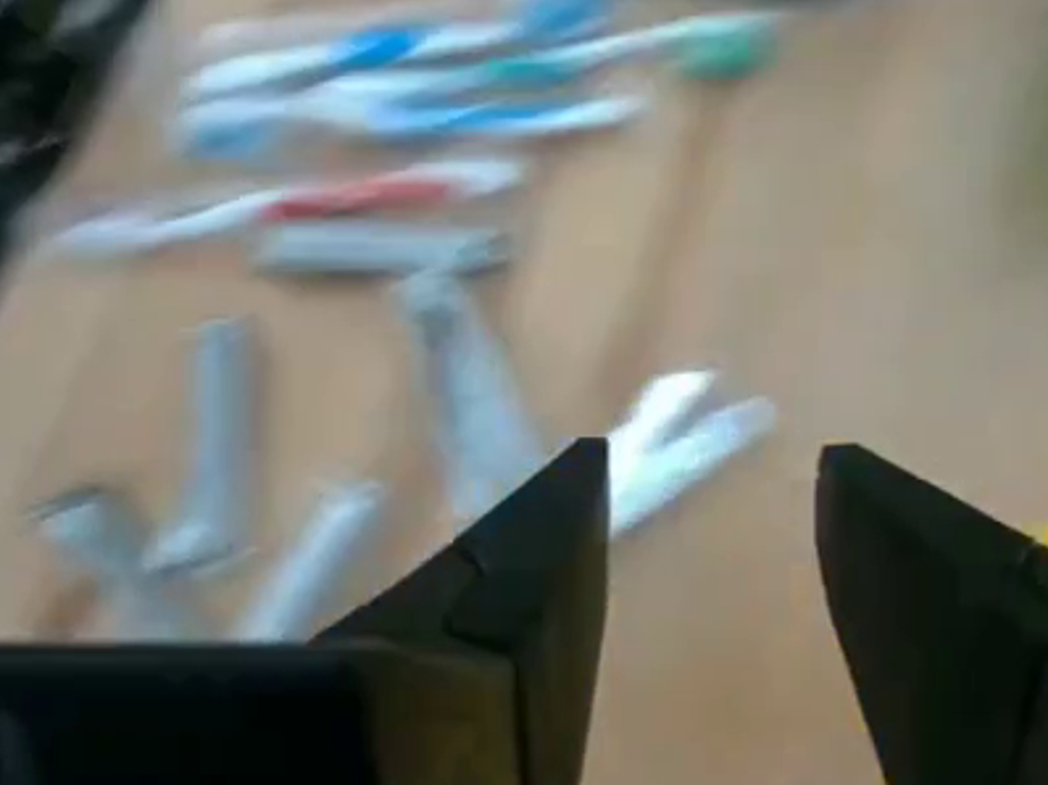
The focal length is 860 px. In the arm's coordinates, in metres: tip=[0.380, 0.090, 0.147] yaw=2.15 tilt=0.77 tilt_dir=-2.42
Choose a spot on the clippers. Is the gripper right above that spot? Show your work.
Clippers: pixel (441, 378)
Where the gripper would land: (731, 592)
Gap right in the image ≈ -0.087 m
Gap up in the image ≈ 0.065 m
Image right, in the arm's axes = (cos(yaw), sin(yaw)) = (cos(2.15), sin(2.15)) = (-0.547, 0.837)
Image up, in the arm's axes = (-sin(yaw), cos(yaw)) = (-0.837, -0.547)
Move = gap right × image right + gap up × image up = -0.087 × (-0.547, 0.837) + 0.065 × (-0.837, -0.547) = (-0.007, -0.108) m
New position = tip + move = (0.380, 0.090) + (-0.007, -0.108) = (0.373, -0.018) m
Length of the move = √((-0.007)² + (-0.108)²) = 0.108 m
Lined up (within 0.02 m)? 0.108 ≥ 0.02, so no
